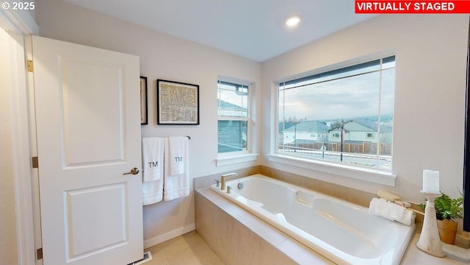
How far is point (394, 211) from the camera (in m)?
1.441
